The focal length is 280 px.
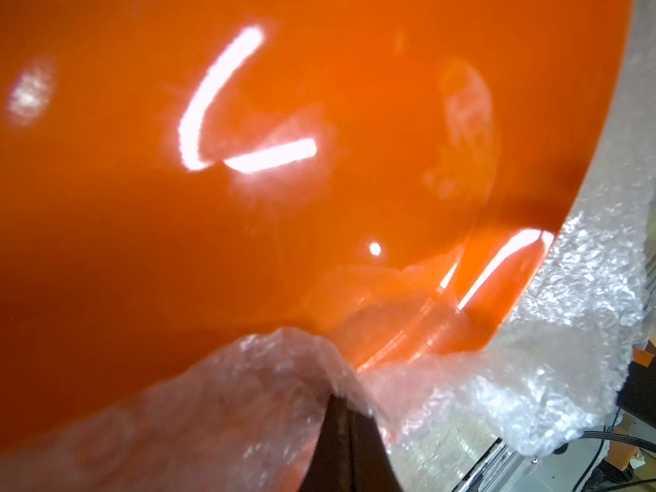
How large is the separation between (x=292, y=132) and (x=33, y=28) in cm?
4.1

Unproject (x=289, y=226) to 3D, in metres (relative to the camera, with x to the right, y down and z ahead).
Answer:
(-0.010, -0.005, 0.073)

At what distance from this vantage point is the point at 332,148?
6.7 centimetres

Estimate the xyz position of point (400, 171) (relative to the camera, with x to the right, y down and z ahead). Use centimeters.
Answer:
(2.1, -2.0, 7.7)

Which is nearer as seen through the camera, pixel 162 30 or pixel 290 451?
pixel 162 30

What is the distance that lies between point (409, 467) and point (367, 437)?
0.350 feet

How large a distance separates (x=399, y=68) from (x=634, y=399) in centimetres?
39.9

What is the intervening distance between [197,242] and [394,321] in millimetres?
78

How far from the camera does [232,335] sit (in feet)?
0.269

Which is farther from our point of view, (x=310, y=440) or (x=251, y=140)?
(x=310, y=440)

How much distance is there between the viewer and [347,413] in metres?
0.078

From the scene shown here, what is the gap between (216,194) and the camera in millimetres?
63

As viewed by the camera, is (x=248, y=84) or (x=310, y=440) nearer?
(x=248, y=84)

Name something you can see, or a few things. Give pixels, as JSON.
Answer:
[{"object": "bubble wrap", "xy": [278, 382]}]

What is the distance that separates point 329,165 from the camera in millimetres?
69

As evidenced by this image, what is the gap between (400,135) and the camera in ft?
0.236

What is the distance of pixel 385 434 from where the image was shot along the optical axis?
0.341 ft

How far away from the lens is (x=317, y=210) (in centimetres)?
7.4
